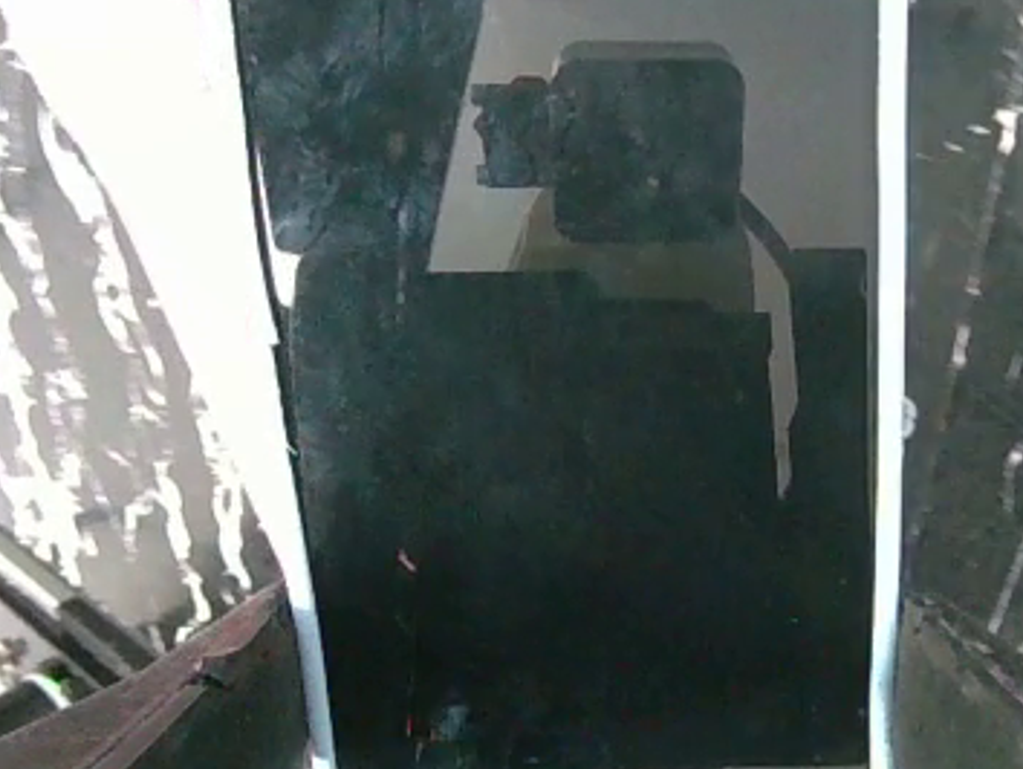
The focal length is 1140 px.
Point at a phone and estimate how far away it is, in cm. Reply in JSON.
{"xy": [553, 27], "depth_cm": 11.5}
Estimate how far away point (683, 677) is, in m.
0.14
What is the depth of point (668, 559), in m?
0.13
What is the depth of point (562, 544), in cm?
13.2
